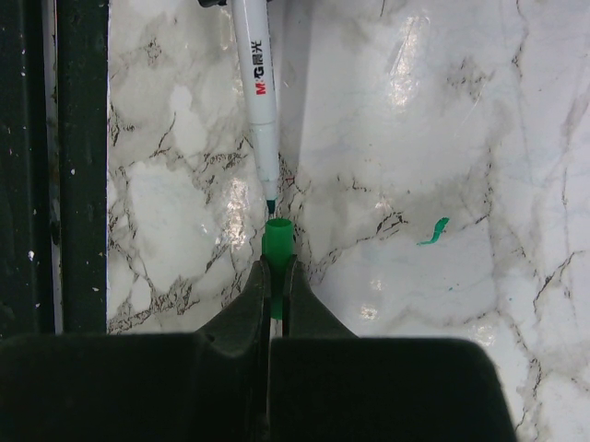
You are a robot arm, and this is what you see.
Depth comparison of the point at column 489, row 348 and the point at column 305, row 306: the farther is the point at column 489, row 348.
Relative to the camera, the point at column 364, row 85 sits at a depth of 13.8cm.
Relative to the camera, the point at column 158, row 62 sits at a depth of 14.4cm.
A string stretched from the point at column 489, row 348 to the point at column 277, row 170 would measure 12.0cm.
The distance from the camera to the point at column 95, row 308 is 17.6cm.
